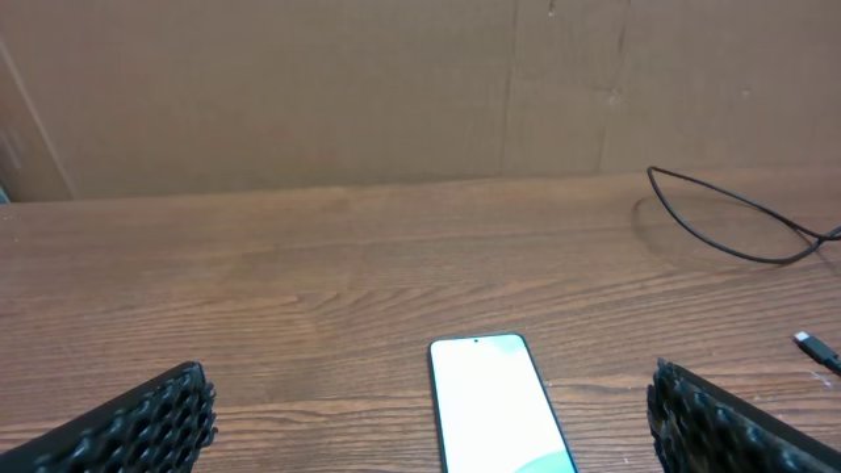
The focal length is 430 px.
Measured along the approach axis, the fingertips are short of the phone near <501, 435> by 11.1cm.
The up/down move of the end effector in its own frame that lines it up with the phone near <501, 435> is 15.3cm down.
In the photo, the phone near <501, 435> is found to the right of the gripper.
